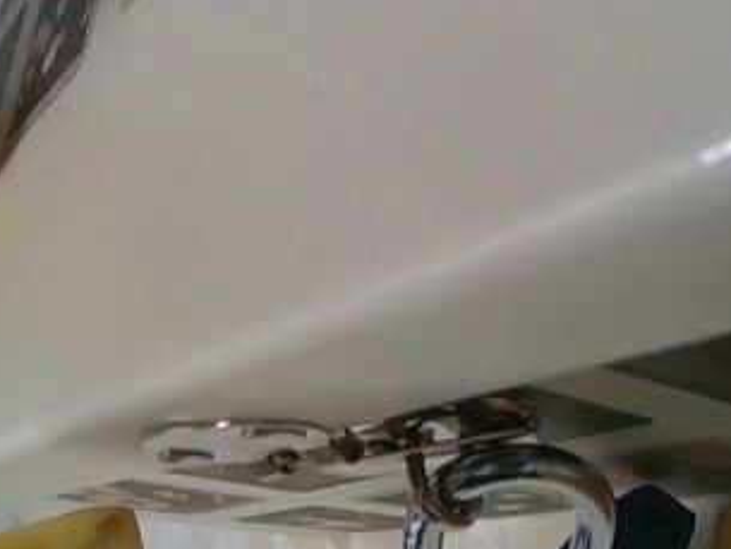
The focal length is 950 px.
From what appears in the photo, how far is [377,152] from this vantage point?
5.4 cm

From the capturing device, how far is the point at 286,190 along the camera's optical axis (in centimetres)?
6.2

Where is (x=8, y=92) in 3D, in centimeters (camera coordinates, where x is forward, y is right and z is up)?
(15.7, -5.9, 3.0)

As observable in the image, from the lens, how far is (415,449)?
8.5cm

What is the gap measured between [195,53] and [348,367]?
3.5 centimetres

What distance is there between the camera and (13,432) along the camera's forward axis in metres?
0.099

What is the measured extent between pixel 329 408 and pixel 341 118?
0.025 metres

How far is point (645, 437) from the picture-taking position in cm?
9.2

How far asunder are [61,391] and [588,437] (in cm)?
5.0

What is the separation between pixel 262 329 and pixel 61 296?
1.75 inches

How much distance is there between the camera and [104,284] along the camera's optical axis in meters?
0.088

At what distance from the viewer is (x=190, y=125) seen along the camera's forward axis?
79 mm

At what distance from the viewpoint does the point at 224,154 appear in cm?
7.2

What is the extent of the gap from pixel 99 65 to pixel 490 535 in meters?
0.098

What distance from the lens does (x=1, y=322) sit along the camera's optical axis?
116mm

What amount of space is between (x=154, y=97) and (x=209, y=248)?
0.025 metres

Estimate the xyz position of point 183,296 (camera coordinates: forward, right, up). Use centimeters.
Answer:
(7.2, -1.4, -0.1)

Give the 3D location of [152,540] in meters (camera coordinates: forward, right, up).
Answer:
(0.276, -0.060, -0.074)
